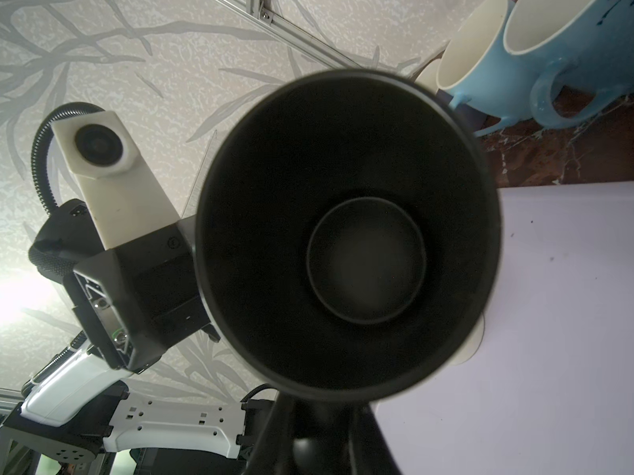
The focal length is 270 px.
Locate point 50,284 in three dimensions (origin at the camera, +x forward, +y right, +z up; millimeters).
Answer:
(637, -636, -106)

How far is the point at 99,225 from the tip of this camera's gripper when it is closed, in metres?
0.159

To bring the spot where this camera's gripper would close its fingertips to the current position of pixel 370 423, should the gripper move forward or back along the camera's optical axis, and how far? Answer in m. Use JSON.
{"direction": "back", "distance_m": 0.030}

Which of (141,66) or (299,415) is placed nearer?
(299,415)

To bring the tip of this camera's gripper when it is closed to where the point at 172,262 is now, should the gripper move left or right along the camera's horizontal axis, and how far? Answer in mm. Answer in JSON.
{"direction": "left", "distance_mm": 94}

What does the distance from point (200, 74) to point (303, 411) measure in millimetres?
784

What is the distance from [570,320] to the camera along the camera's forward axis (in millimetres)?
207

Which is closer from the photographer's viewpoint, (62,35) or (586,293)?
(586,293)

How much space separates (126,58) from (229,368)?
0.784 meters

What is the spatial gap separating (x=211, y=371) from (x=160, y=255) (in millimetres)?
715

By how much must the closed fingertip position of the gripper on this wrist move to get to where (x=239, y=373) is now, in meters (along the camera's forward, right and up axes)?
(0.690, -0.226, -0.324)

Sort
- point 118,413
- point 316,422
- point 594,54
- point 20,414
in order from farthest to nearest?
point 118,413
point 20,414
point 594,54
point 316,422

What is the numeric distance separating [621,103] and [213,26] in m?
0.775

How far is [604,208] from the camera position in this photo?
21.0cm

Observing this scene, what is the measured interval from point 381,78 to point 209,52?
772 millimetres

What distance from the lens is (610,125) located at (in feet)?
0.742

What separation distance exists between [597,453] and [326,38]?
806 millimetres

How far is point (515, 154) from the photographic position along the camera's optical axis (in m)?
0.304

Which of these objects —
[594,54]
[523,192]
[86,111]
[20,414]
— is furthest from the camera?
[20,414]

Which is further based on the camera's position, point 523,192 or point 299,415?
point 523,192

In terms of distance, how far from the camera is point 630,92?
218 mm

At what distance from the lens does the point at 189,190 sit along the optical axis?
0.691 metres

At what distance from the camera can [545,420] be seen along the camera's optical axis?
20.2 cm

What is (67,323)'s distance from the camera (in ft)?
2.150

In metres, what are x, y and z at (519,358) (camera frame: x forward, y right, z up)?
(0.232, 0.177, -0.099)

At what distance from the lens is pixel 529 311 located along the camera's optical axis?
0.236 m

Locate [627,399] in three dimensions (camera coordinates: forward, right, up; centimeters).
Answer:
(16.8, 19.7, -9.7)
